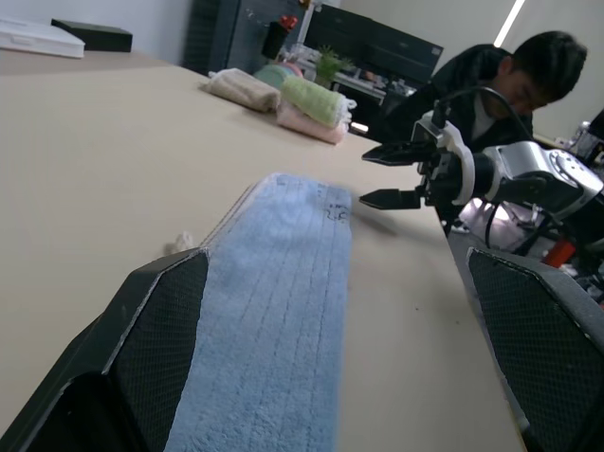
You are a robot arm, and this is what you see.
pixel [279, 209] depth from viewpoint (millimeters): 362
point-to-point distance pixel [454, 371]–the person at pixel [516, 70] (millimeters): 1026
